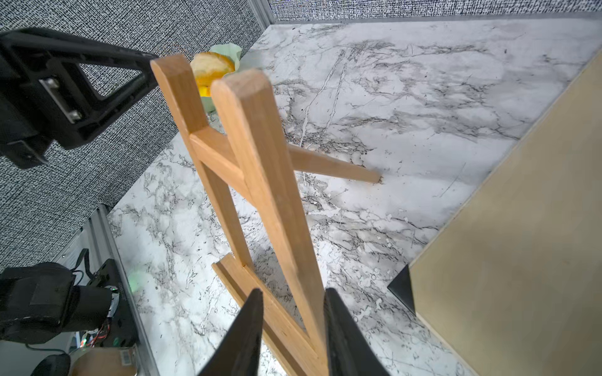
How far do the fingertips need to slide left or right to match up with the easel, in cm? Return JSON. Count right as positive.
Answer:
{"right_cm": -1.7}
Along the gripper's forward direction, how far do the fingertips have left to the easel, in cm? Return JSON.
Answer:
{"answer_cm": 1.2}
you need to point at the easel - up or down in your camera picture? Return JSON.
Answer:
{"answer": "up"}
